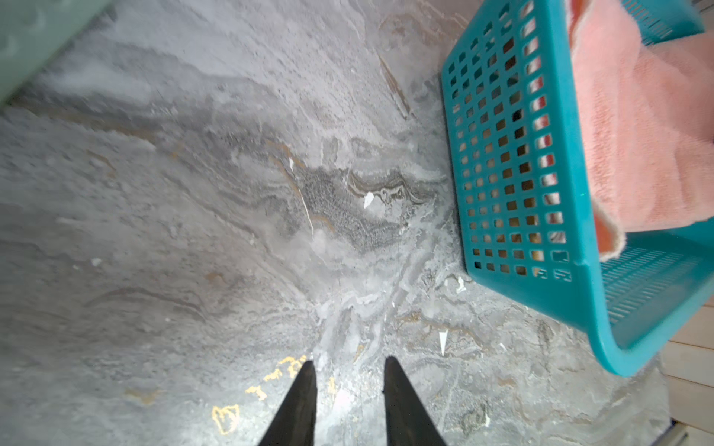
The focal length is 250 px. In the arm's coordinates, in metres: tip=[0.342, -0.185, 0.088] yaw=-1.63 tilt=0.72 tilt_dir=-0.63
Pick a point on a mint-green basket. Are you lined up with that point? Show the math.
Mint-green basket: pixel (630, 299)
Going straight down, the gripper lands at: (296, 328)
Offset right in the image ≈ 0.252 m
Offset up in the image ≈ 0.011 m
Image right, in the arm's axes = (cos(yaw), sin(yaw)) = (cos(-1.63), sin(-1.63)) = (-0.059, -0.998)
Image up, in the arm's axes = (-sin(yaw), cos(yaw)) = (0.998, -0.059)
Move = offset right × image right + offset up × image up = 0.252 × (-0.059, -0.998) + 0.011 × (0.998, -0.059) = (-0.004, -0.252) m
Target = tip + move = (0.342, -0.185) + (-0.004, -0.252) = (0.338, -0.437) m
Length of the move = √((-0.004)² + (-0.252)²) = 0.252 m
Lined up (within 0.02 m)? 0.252 ≥ 0.02, so no
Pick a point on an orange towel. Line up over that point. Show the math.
Orange towel: pixel (645, 90)
Going straight down, the gripper lands at: (296, 328)
Offset right in the image ≈ 0.316 m
Offset up in the image ≈ 0.195 m
Image right, in the arm's axes = (cos(yaw), sin(yaw)) = (cos(-1.63), sin(-1.63)) = (-0.059, -0.998)
Image up, in the arm's axes = (-sin(yaw), cos(yaw)) = (0.998, -0.059)
Move = offset right × image right + offset up × image up = 0.316 × (-0.059, -0.998) + 0.195 × (0.998, -0.059) = (0.176, -0.327) m
Target = tip + move = (0.342, -0.185) + (0.176, -0.327) = (0.518, -0.512) m
Length of the move = √(0.176² + (-0.327)²) = 0.371 m
Lined up before the move (within 0.02 m)? 0.371 ≥ 0.02, so no
